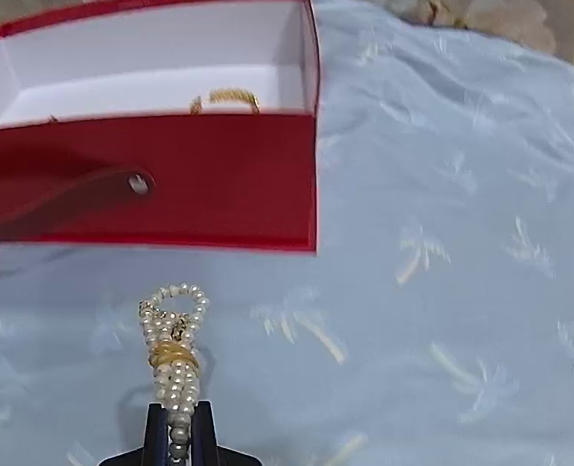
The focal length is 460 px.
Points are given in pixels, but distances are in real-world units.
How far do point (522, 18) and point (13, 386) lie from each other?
630 millimetres

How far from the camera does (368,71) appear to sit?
42.2 cm

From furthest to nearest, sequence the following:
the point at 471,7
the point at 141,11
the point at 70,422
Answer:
the point at 471,7 → the point at 141,11 → the point at 70,422

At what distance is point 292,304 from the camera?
24.4 cm

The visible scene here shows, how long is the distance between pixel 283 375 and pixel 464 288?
4.83 inches

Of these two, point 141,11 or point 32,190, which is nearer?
point 32,190

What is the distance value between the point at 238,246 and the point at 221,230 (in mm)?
15

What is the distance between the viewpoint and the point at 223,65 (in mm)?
445

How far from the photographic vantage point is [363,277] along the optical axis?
26.1cm

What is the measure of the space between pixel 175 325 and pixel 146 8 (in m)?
0.366

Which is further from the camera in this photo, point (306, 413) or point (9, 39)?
point (9, 39)

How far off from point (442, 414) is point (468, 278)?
0.096 metres

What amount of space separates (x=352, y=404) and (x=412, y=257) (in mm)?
109

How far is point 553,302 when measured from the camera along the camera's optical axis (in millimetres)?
254

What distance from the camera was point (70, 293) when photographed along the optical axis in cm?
24.3

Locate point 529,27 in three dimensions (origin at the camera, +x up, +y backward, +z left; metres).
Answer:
(0.264, -0.486, -0.318)

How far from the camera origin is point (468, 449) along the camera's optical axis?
18.2cm

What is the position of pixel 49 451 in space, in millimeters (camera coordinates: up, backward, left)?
(-97, -169, 103)

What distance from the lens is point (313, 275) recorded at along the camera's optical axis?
10.27 inches

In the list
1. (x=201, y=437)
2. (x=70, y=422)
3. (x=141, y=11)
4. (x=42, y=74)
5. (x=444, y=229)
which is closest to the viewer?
(x=201, y=437)

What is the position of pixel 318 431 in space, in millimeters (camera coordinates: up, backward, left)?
(-85, -188, -16)

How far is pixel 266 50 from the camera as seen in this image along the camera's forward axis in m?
0.433

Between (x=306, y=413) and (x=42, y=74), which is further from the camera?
(x=42, y=74)
